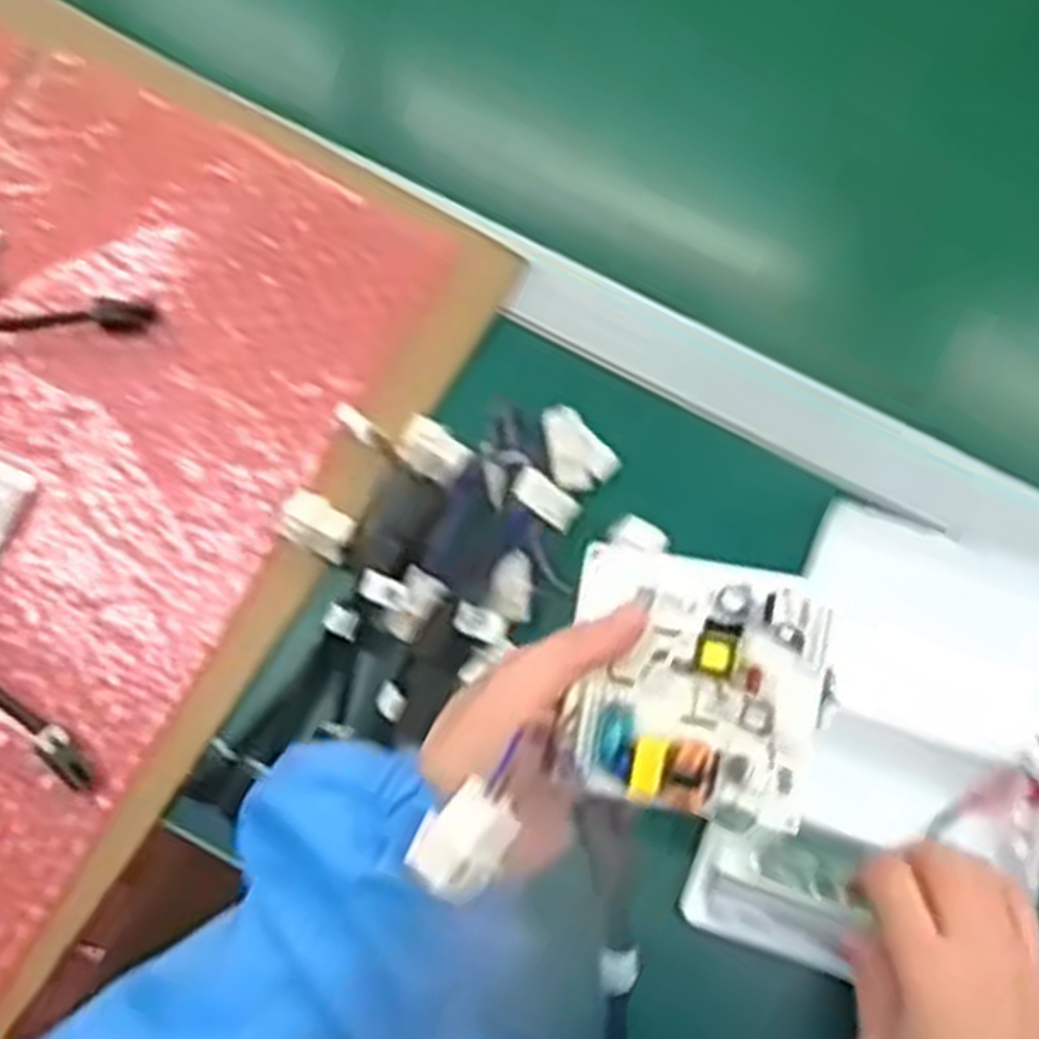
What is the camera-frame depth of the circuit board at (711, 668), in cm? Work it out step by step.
Edge pixels: (574, 619), (831, 674)
True size across the view ≈ 8.8 cm
Size in pixels = √((831 - 574)² + (674 - 619)²) = 263 px
Focal length ≈ 1250 px
Depth = focal length × true size / size in pixels = 1250 × 8.8 / 263 = 41.8 cm
